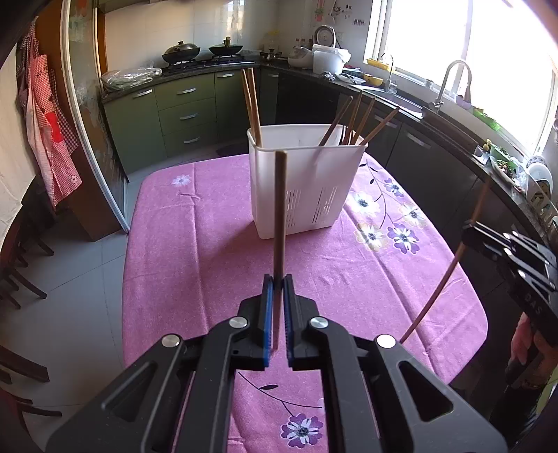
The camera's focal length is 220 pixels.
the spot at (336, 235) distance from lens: 34.5 cm
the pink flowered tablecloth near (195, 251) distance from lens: 30.7 cm
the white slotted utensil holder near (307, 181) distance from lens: 25.6 cm
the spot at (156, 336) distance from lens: 21.7 cm
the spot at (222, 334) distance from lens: 6.9 cm
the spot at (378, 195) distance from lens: 42.6 cm
